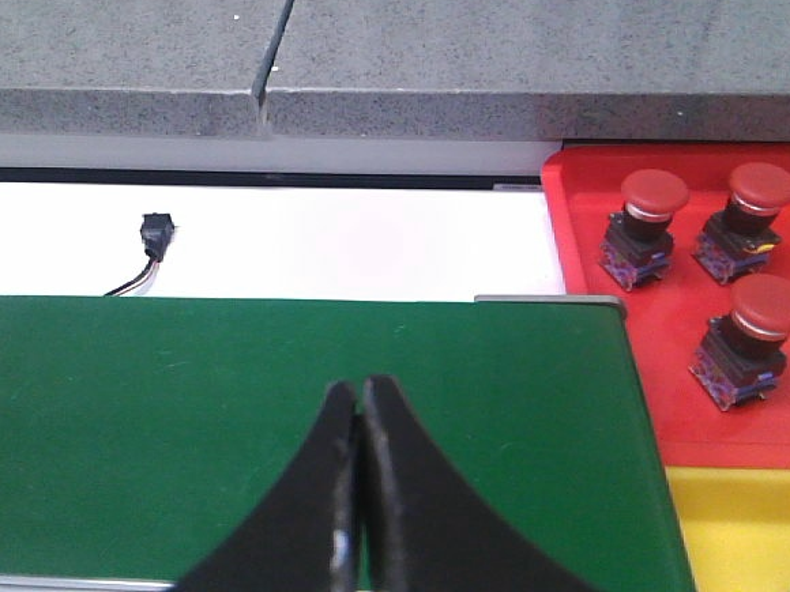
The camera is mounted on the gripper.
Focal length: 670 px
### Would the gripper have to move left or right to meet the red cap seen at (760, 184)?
Right.

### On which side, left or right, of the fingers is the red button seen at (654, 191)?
Right.

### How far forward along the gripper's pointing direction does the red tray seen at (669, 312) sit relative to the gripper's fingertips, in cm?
29.3 centimetres.

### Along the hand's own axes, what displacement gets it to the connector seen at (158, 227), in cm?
14.9 centimetres to the left; 8.6 centimetres down; 36.6 centimetres forward.

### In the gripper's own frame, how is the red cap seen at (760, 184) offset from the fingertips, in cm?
23.5 centimetres to the right; 3.3 centimetres down; 29.3 centimetres forward.

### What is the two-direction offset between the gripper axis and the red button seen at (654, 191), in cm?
17.2 centimetres to the right; 3.7 centimetres down.

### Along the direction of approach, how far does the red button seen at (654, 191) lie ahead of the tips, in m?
0.291 metres.

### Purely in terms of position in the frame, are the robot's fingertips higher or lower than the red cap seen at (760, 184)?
Lower.

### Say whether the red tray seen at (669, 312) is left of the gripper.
No.

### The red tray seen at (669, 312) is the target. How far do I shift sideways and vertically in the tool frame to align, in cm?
19.5 centimetres to the right; 11.8 centimetres down.

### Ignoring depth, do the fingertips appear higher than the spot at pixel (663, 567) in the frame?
Yes.

